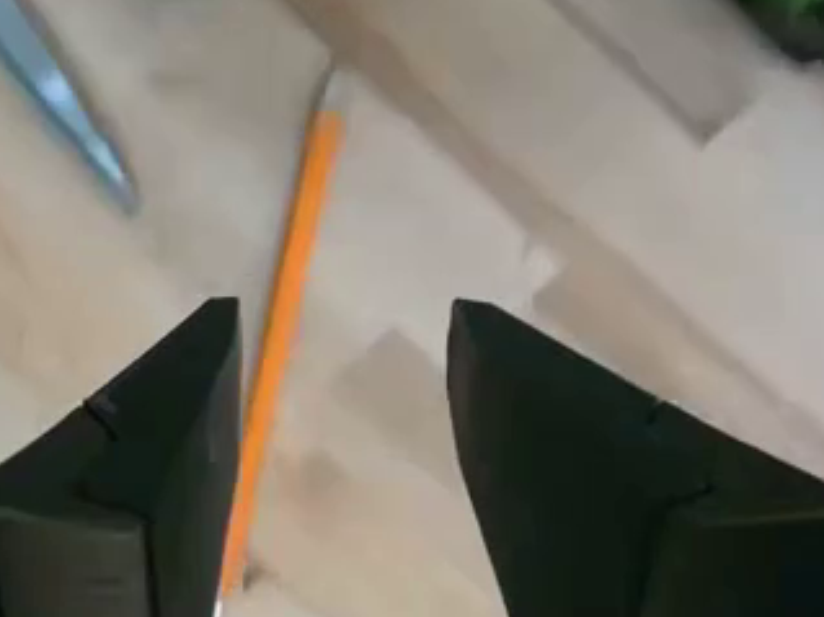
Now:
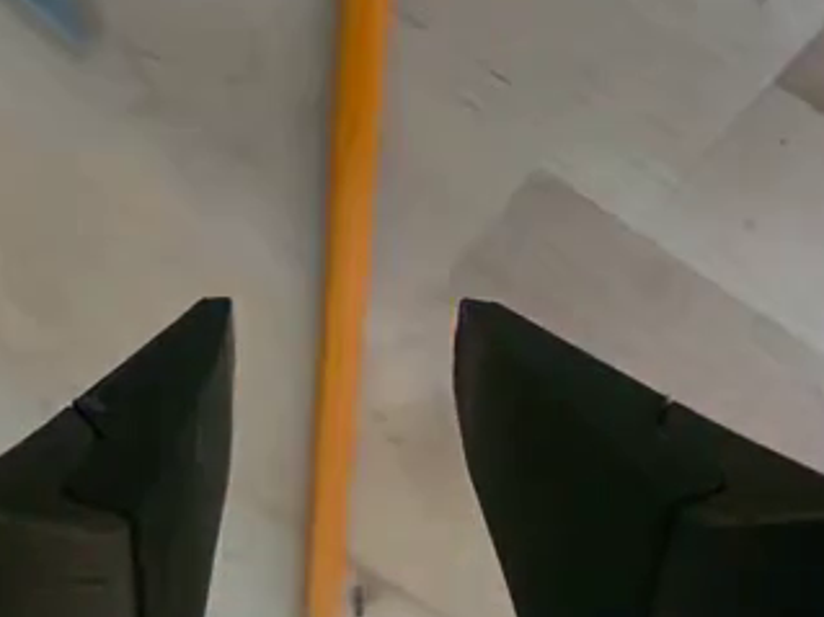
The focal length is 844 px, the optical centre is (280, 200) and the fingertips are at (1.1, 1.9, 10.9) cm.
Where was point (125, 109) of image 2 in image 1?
[149, 254]
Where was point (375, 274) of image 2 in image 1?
[287, 374]
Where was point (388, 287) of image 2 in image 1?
[294, 383]
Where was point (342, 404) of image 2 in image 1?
[255, 449]
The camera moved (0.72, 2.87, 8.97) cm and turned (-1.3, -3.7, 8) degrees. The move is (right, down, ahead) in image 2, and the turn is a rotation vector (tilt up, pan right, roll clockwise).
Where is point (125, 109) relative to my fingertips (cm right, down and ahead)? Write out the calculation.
In image 1: (149, 254)
Lens distortion: small
Corrected for the turn = (149, 254) rotated by (1.3, 3.7, -8) degrees = (212, 248)
Shift in y = 248 - 109 = 139 px
Pixels from centre = 248 - 200 = 48 px
Depth = (focal length * move down - pixels from centre * move ahead) / shift = (844 * 2.87 - 48 * 8.97) / 139 = (2422.28 - 430.56) / 139 = 1991.72 / 139 = 14.3 cm
Right of the camera = (x - centre x) * depth / focal length = (125 - 280) * 14.3 / 844 = -2.6 cm
Down from the camera = (y - centre y) * depth / focal length = (109 - 200) * 14.3 / 844 = -1.5 cm
Offset = (right, down, depth) - fingertips = (-2.6, -1.5, 14.3) - (1.1, 1.9, 10.9) = (-3.7, -3.4, 3.4) cm
Would closing now pinch that exact spot? no
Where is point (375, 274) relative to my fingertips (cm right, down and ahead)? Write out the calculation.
In image 1: (287, 374)
Lens distortion: small
Corrected for the turn = (287, 374) rotated by (1.3, 3.7, -8) degrees = (364, 348)
Shift in y = 348 - 274 = 74 px
Pixels from centre = 348 - 200 = 148 px
Depth = (focal length * move down - pixels from centre * move ahead) / shift = (844 * 2.87 - 148 * 8.97) / 74 = (2422.28 - 1327.56) / 74 = 1094.72 / 74 = 14.8 cm
Right of the camera = (x - centre x) * depth / focal length = (375 - 280) * 14.8 / 844 = 1.7 cm
Down from the camera = (y - centre y) * depth / focal length = (274 - 200) * 14.8 / 844 = 1.3 cm
Offset = (right, down, depth) - fingertips = (1.7, 1.3, 14.8) - (1.1, 1.9, 10.9) = (0.6, -0.6, 3.9) cm
Would closing now pinch that exact spot? no
